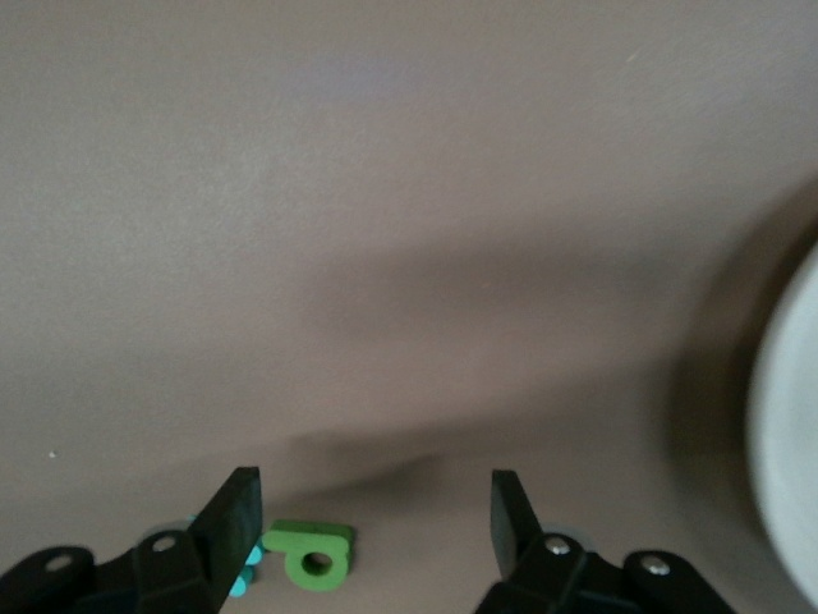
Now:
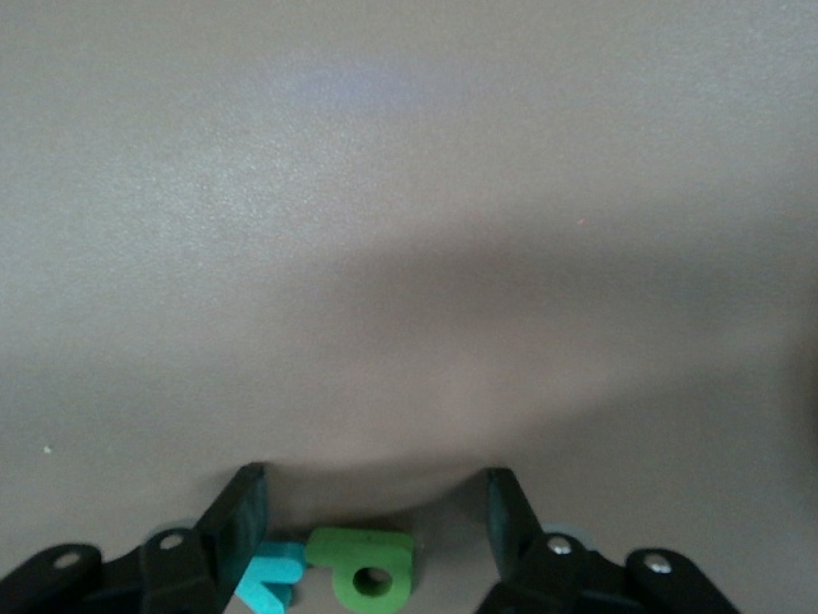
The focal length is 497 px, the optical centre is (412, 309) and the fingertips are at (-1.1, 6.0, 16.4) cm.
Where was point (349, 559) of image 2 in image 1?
[299, 545]
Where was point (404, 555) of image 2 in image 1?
[343, 543]
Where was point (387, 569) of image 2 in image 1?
[329, 554]
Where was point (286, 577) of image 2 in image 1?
[249, 560]
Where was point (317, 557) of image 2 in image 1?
[273, 543]
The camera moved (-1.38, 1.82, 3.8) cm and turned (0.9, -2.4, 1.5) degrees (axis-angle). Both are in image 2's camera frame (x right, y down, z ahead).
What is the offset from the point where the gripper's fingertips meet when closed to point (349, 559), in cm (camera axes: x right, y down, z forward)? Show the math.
Match in image 1: (299, 545)
Lens distortion: small
With the camera's turn undone = (299, 545) rotated by (-0.9, 2.4, -1.5) degrees = (326, 555)
Parallax in x = 326 - 349 = -23 px
Pixels from centre = 326 - 412 = -86 px
Depth = (focal length * move right - pixels from centre * move ahead) / parallax = (497 * (-1.38) - (-86) * 3.8) / (-23) = (-685.86 - (-326.8)) / (-23) = -359.06 / (-23) = 15.6 cm
Right of the camera = (x - centre x) * depth / focal length = (349 - 412) * 15.6 / 497 = -2.0 cm
Down from the camera = (y - centre y) * depth / focal length = (559 - 309) * 15.6 / 497 = 7.8 cm
From the fingertips = (right, down, depth) - fingertips = (-2.0, 7.8, 15.6) - (-1.1, 6.0, 16.4) = (-0.9, 1.8, -0.8) cm
If I closed now, would that point be between the fingertips? no
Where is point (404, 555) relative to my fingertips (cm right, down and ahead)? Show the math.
Match in image 1: (343, 543)
Lens distortion: small
With the camera's turn undone = (343, 543) rotated by (-0.9, 2.4, -1.5) degrees = (370, 553)
Parallax in x = 370 - 404 = -34 px
Pixels from centre = 370 - 412 = -42 px
Depth = (focal length * move right - pixels from centre * move ahead) / parallax = (497 * (-1.38) - (-42) * 3.8) / (-34) = (-685.86 - (-159.6)) / (-34) = -526.26 / (-34) = 15.5 cm
Right of the camera = (x - centre x) * depth / focal length = (404 - 412) * 15.5 / 497 = -0.2 cm
Down from the camera = (y - centre y) * depth / focal length = (555 - 309) * 15.5 / 497 = 7.7 cm
From the fingertips = (right, down, depth) - fingertips = (-0.2, 7.7, 15.5) - (-1.1, 6.0, 16.4) = (0.9, 1.7, -0.9) cm
If I closed now, would that point be between the fingertips? maybe
